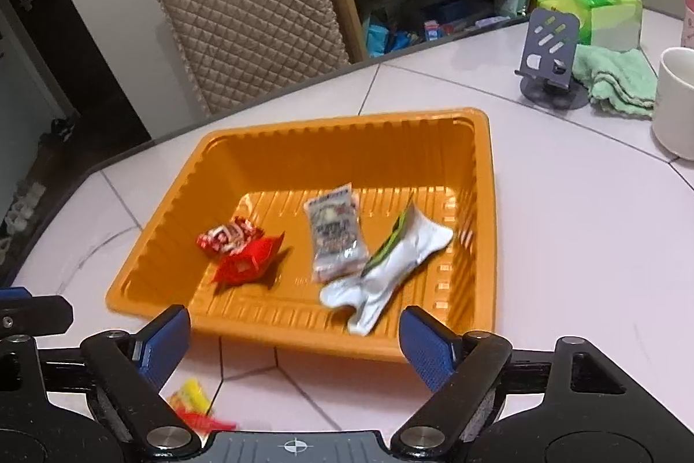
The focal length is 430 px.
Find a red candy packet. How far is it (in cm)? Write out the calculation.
Position in the image: (249, 264)
Edge pixels: (216, 282), (281, 244)
Size in pixels = √((281 − 216)² + (282 − 244)²) = 75 px
Real size ≈ 6.6 cm
Depth = focal length × real size ÷ size in pixels = 430 × 6.6 ÷ 75 = 37.8 cm
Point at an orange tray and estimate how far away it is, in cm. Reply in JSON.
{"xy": [262, 173], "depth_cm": 43.5}
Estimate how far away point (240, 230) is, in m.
0.394
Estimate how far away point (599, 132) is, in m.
0.356
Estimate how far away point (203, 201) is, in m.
0.409
